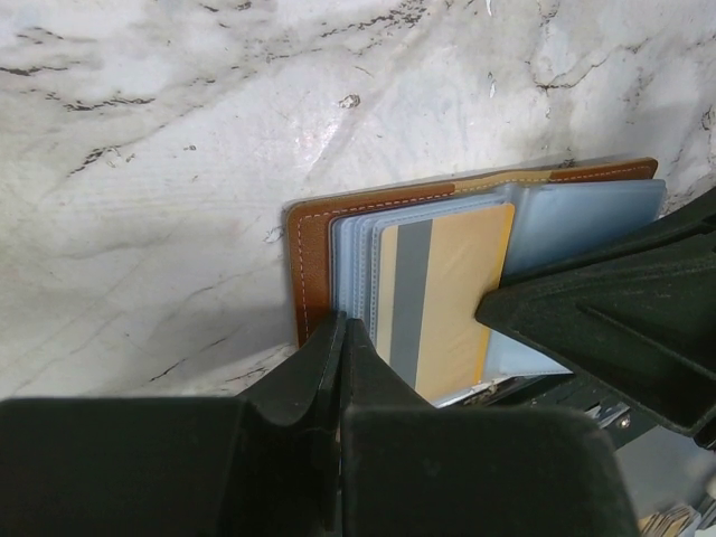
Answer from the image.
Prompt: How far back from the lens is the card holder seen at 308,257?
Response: Its depth is about 13.7cm.

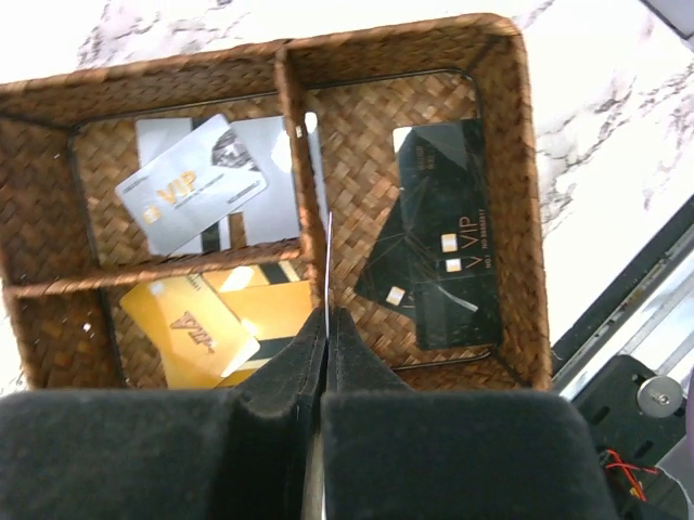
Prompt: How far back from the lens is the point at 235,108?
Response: Its depth is about 26.4cm.

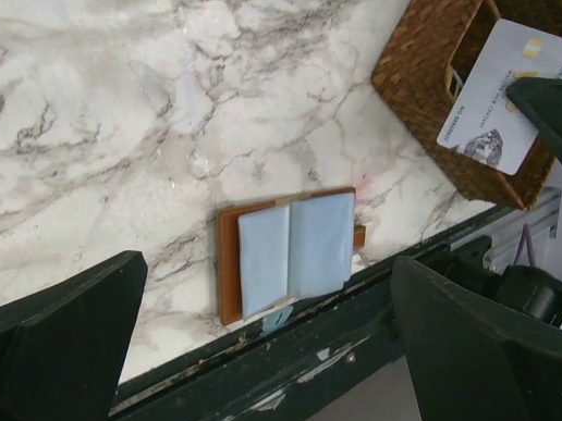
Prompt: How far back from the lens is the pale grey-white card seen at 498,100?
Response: Its depth is about 26.8cm.

